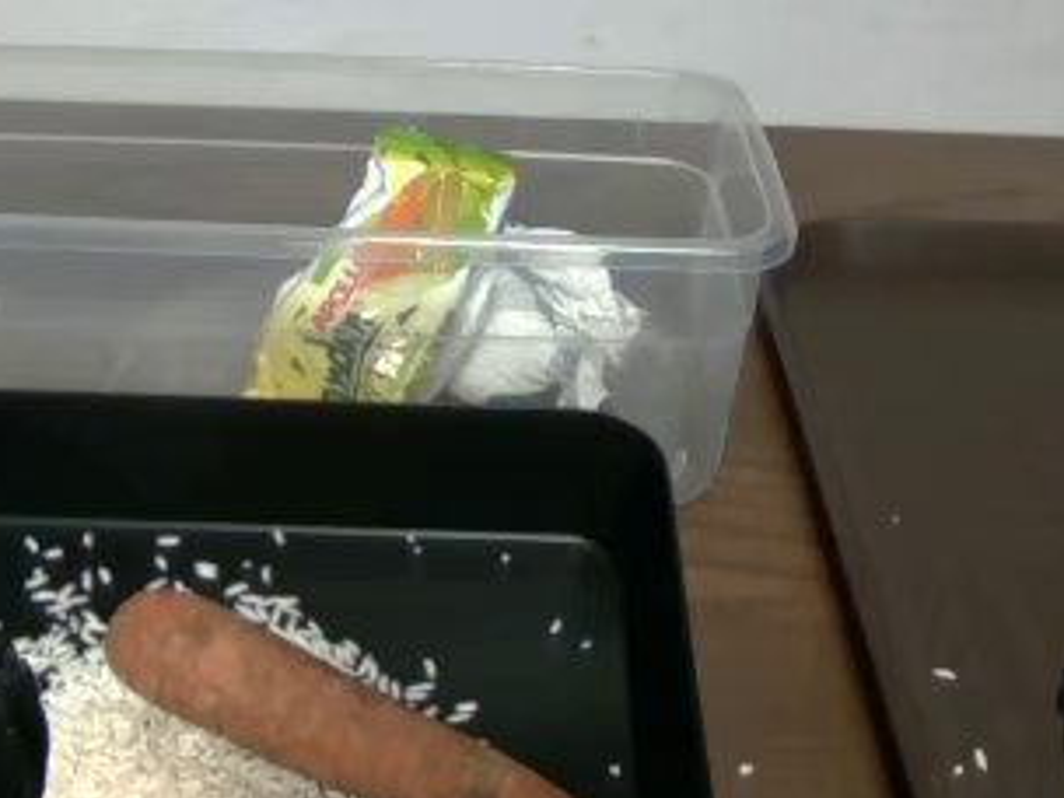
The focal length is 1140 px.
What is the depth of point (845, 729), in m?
0.29
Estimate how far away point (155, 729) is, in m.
0.27
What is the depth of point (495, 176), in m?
0.37
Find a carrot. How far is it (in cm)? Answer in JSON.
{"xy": [232, 677], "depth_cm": 26.0}
